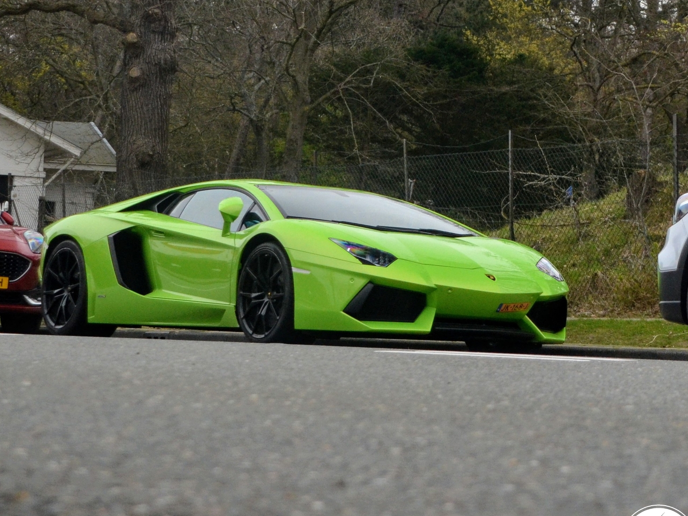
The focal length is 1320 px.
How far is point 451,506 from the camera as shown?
9.21 ft

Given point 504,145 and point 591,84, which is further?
point 504,145

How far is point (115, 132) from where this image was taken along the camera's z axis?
4542 cm

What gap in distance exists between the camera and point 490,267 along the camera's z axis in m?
8.74

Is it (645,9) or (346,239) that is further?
(645,9)

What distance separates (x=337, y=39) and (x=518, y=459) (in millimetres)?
30901

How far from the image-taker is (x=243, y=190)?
31.9 feet

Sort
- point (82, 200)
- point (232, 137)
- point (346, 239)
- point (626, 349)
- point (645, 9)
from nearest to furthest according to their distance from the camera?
1. point (346, 239)
2. point (626, 349)
3. point (645, 9)
4. point (82, 200)
5. point (232, 137)

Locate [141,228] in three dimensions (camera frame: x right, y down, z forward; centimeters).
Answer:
(-155, -22, 1008)

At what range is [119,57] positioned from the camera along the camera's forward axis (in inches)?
1503

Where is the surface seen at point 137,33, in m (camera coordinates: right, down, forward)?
(-3.01, -3.28, 19.13)

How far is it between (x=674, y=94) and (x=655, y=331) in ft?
44.1

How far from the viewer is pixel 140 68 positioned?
19.1 metres

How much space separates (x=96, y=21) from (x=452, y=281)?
41.6ft

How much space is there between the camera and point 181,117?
1754 inches

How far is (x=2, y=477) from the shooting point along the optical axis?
10.1 feet

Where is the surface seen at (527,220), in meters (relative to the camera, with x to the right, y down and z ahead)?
(2.13, -0.44, 15.35)

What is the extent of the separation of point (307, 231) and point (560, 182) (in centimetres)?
735

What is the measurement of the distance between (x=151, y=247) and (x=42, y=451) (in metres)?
6.69

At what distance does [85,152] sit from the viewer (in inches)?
1103

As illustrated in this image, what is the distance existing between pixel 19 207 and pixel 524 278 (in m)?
26.2

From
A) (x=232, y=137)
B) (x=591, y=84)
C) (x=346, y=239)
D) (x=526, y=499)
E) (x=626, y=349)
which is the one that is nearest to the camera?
(x=526, y=499)

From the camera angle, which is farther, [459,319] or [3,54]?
[3,54]
